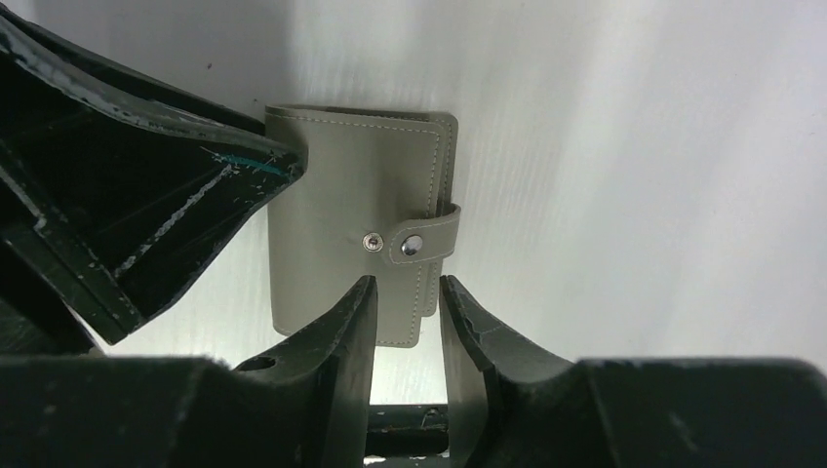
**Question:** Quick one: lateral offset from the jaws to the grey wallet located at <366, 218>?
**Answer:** 17mm left

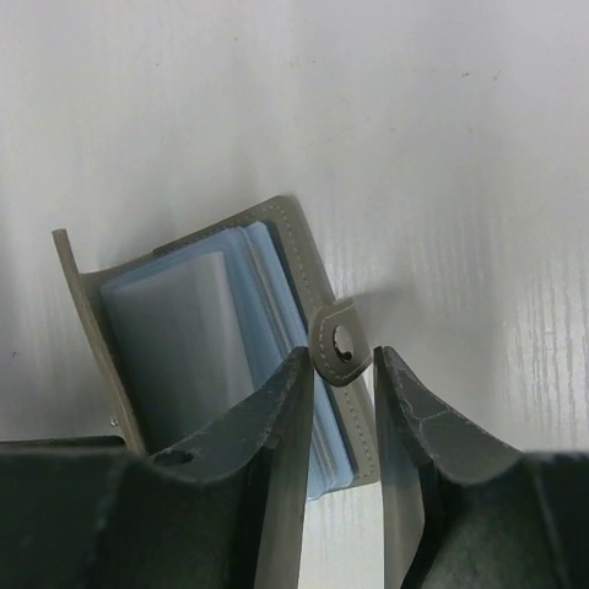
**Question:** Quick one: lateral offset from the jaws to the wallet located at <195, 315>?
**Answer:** 49mm left

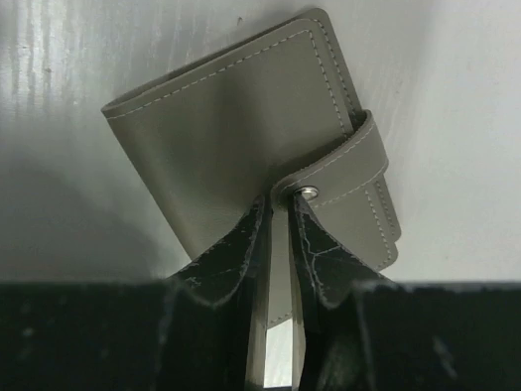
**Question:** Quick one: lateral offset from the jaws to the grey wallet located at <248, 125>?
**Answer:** 10mm left

